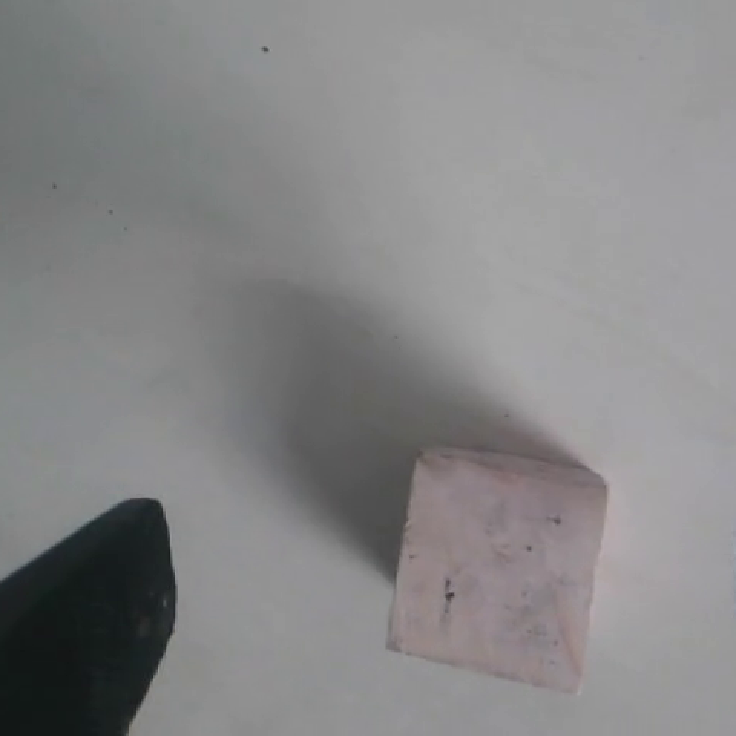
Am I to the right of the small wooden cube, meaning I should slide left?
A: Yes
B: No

B

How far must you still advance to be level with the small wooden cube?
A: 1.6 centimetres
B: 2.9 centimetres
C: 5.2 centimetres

B

